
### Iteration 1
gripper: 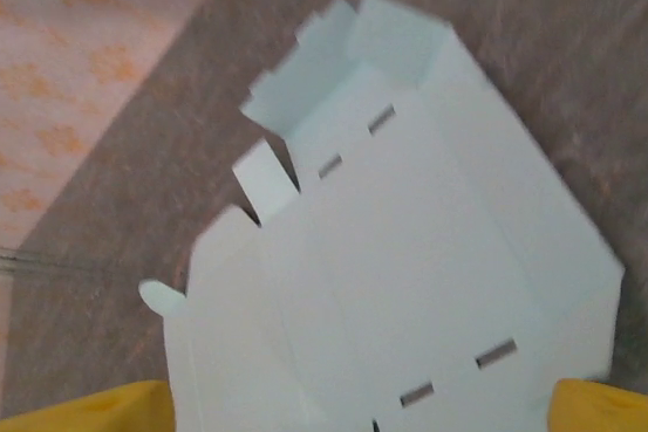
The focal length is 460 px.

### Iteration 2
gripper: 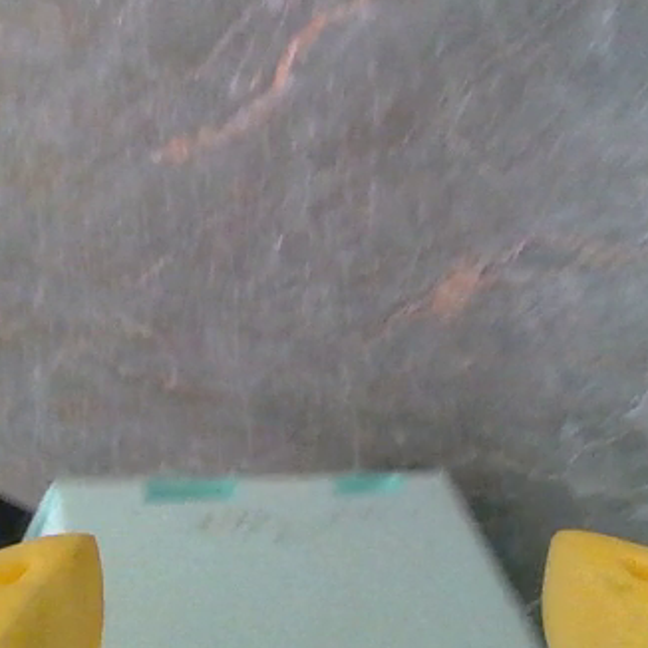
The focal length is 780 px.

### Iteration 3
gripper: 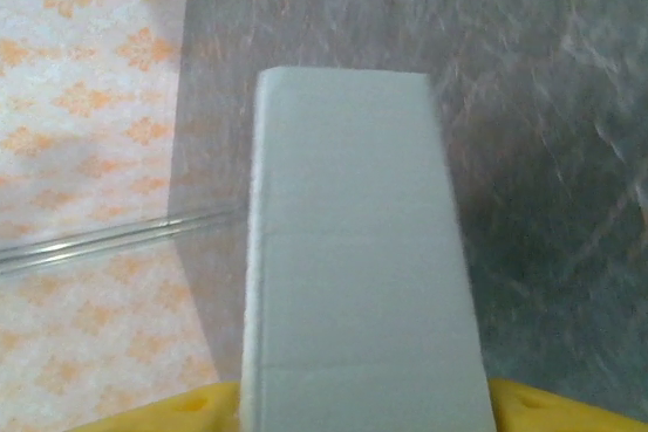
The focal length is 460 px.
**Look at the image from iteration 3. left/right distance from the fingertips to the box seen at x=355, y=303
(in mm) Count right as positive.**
-1

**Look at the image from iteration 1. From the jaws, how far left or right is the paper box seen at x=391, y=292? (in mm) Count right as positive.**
16

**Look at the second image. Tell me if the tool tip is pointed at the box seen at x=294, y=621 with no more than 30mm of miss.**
no

